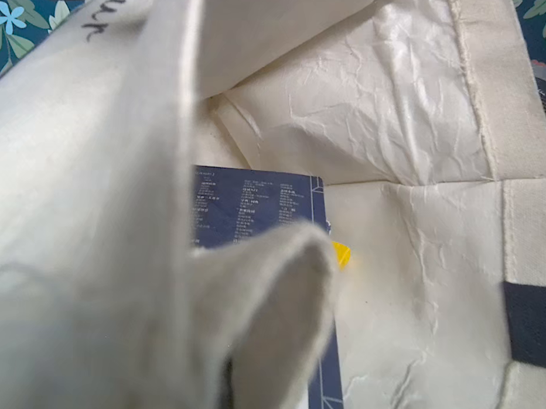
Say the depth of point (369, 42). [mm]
about 257 millimetres
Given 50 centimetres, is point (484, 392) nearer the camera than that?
yes
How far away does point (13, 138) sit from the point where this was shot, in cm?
about 8.1 centimetres
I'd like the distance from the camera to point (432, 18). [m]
about 0.230 metres
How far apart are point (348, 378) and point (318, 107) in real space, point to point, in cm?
about 16.5 centimetres
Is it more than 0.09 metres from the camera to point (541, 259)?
yes
